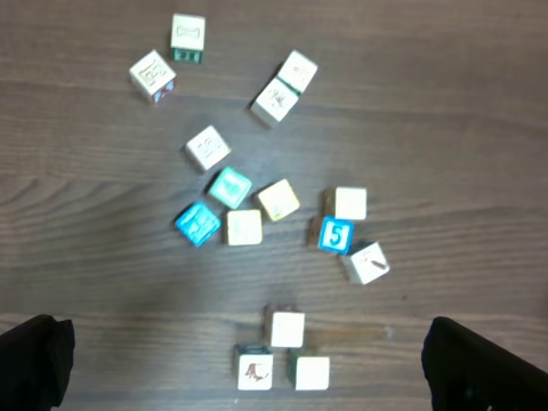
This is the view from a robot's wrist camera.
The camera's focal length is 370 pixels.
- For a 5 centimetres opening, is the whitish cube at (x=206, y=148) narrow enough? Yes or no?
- Yes.
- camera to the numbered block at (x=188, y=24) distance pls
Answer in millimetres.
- 335 millimetres.
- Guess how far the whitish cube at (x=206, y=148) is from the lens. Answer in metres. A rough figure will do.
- 0.33 metres.
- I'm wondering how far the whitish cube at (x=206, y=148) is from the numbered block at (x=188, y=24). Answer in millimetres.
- 115 millimetres.
